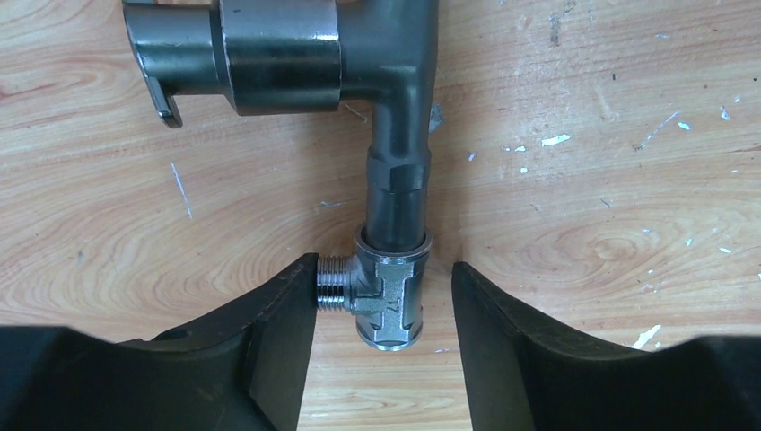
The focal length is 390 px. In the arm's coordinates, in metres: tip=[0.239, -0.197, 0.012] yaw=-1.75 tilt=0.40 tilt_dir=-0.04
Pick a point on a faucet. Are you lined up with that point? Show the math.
Faucet: at (294, 56)
Spot straight below the gripper: (385, 267)
Error right in the image ≈ -0.017 m
Error up in the image ≈ 0.078 m
Image right, in the arm's axes = (cos(yaw), sin(yaw)) = (cos(-1.75), sin(-1.75)) = (-0.178, -0.984)
Image up, in the arm's axes = (-sin(yaw), cos(yaw)) = (0.984, -0.178)
Move = error right × image right + error up × image up = -0.017 × (-0.178, -0.984) + 0.078 × (0.984, -0.178) = (0.080, 0.003) m
New position = tip + move = (0.239, -0.197) + (0.080, 0.003) = (0.319, -0.194) m
Distance to move = √(0.080² + 0.003²) = 0.080 m
Lined up (within 0.02 m)? 0.080 ≥ 0.02, so no
